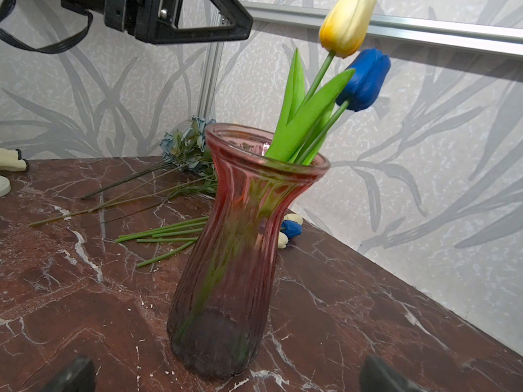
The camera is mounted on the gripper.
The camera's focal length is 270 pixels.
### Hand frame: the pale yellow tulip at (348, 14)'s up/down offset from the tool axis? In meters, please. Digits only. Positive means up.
+0.122

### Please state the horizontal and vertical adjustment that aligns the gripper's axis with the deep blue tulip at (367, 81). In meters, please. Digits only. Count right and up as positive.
(+0.111, +0.080)

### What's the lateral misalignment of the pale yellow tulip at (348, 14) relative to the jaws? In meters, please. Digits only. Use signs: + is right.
+0.096

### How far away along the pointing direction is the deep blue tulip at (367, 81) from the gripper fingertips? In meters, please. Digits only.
0.162

